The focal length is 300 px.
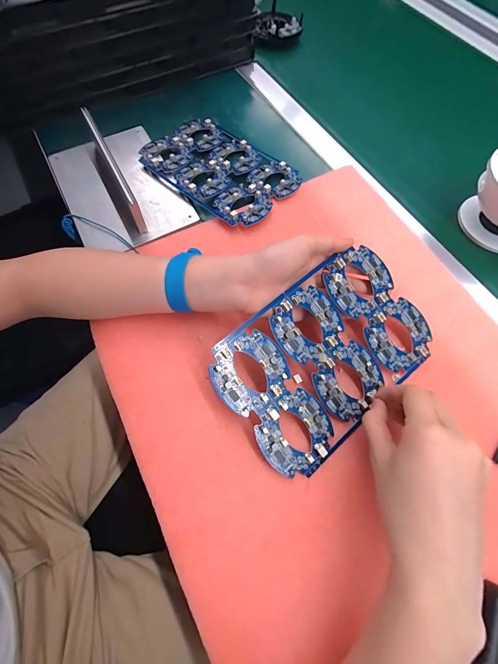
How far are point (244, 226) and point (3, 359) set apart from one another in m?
0.677

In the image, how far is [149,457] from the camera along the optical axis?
0.276 m

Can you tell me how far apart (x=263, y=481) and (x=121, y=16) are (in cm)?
58.0

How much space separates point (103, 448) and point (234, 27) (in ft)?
2.291

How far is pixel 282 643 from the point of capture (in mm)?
239

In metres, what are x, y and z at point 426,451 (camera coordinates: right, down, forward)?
(0.113, 0.075, 0.209)

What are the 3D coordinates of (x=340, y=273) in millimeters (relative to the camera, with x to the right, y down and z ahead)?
(88, -60, 298)

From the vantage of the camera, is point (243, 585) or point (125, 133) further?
point (125, 133)

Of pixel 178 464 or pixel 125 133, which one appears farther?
pixel 125 133

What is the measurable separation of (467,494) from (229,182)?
15.06 inches

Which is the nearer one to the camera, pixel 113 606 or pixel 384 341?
pixel 384 341

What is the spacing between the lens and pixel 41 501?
1.349 ft

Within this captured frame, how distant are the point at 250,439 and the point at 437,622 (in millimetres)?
155

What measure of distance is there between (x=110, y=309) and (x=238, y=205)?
201 millimetres

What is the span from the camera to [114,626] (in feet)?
1.280

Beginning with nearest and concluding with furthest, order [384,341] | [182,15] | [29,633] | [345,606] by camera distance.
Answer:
1. [345,606]
2. [384,341]
3. [29,633]
4. [182,15]

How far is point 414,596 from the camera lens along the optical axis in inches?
7.66

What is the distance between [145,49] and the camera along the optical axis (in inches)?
15.70

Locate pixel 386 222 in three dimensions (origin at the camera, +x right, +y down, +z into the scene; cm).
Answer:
(17.1, -14.0, 38.2)

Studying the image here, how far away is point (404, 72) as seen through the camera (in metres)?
1.367

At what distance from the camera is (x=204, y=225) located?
36.0 cm

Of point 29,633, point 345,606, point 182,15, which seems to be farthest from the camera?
point 182,15

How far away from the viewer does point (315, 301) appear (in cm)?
29.0
